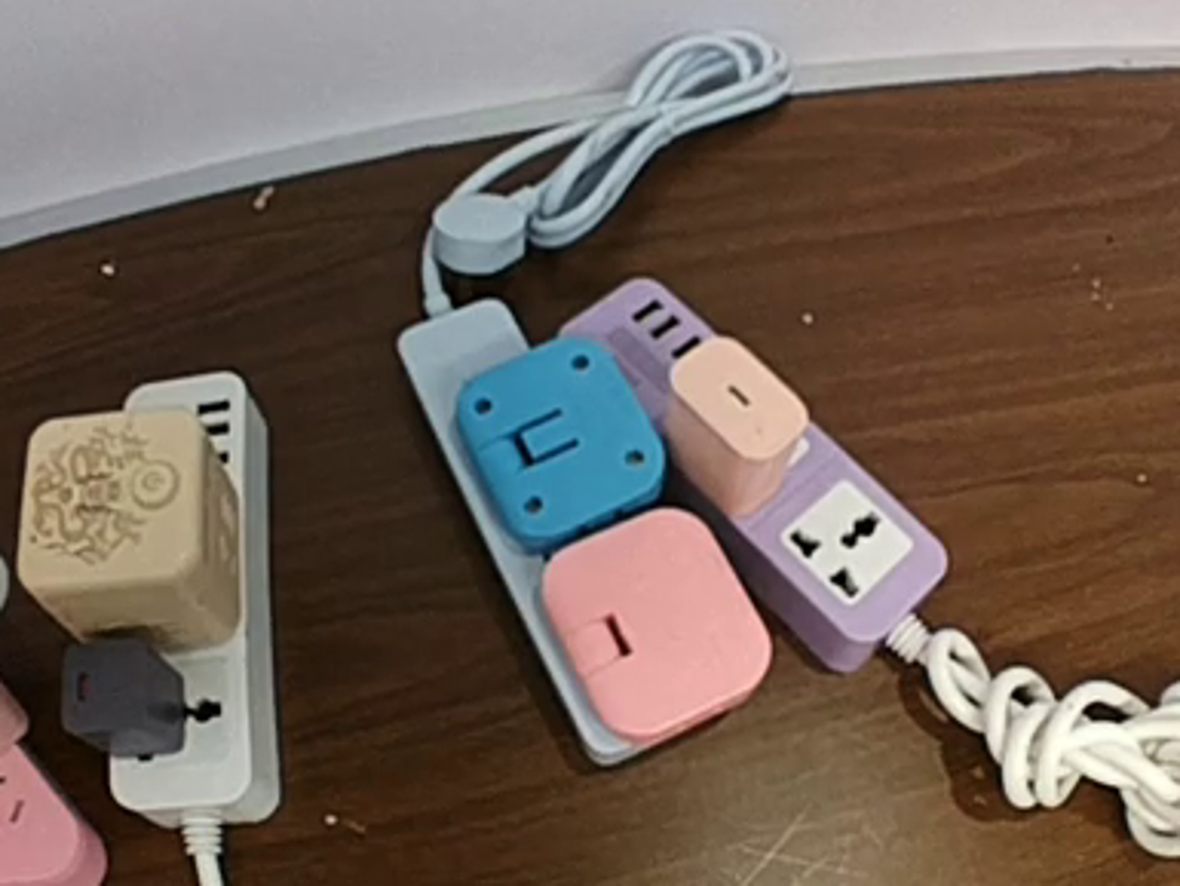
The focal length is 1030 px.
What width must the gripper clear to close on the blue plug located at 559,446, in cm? around 5.9 centimeters
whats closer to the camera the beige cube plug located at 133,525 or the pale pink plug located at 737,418 the beige cube plug
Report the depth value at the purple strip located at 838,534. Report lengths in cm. around 33.7 centimeters
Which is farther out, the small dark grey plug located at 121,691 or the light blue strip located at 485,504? the light blue strip
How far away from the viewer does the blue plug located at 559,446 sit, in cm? around 33.4 centimeters
